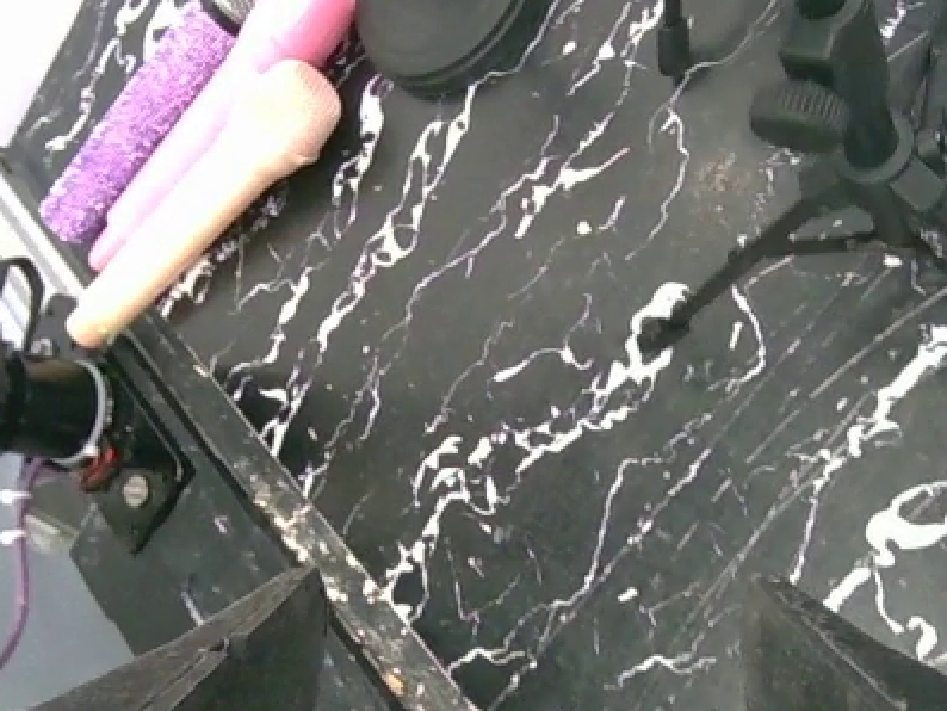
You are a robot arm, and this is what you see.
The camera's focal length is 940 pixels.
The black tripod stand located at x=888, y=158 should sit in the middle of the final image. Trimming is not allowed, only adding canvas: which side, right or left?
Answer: right
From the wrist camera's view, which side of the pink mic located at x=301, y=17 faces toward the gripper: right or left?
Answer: right
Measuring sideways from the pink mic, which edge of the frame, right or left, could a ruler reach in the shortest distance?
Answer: left
